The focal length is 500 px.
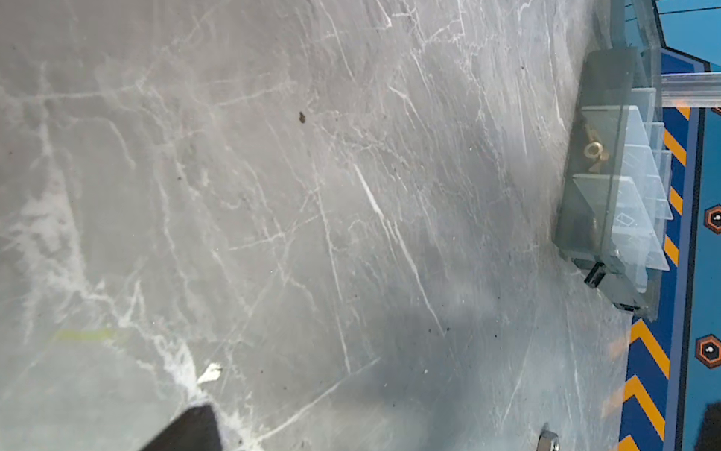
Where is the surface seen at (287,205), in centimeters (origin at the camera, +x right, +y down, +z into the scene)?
(-2.6, -0.8, 20.1)

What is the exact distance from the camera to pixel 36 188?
5.63 inches

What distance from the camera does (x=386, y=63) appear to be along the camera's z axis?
23.3 cm

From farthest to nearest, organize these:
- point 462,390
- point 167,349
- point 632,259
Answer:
point 632,259 → point 462,390 → point 167,349

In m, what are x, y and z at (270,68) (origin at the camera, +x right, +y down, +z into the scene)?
(-0.031, -0.054, 0.186)

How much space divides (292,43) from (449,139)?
0.390ft

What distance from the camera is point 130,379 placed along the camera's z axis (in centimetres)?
16.9

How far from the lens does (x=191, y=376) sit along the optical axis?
183mm

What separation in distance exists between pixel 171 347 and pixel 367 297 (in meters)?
0.091

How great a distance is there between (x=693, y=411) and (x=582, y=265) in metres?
0.462

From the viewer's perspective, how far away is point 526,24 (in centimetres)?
34.2

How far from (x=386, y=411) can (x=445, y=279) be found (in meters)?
0.072

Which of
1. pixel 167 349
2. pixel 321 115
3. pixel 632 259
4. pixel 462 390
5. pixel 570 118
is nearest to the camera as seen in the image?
pixel 167 349

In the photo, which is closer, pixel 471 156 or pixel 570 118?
pixel 471 156

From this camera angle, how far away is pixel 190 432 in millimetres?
98

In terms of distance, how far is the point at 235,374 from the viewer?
19.6cm

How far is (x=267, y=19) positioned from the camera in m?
0.182

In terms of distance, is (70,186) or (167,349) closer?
(70,186)

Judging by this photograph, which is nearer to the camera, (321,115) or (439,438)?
(321,115)

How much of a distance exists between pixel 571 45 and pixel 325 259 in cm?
32.9

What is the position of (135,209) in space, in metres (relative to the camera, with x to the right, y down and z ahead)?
(-0.062, -0.006, 0.161)

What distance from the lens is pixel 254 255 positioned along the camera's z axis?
0.194m

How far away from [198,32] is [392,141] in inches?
4.06
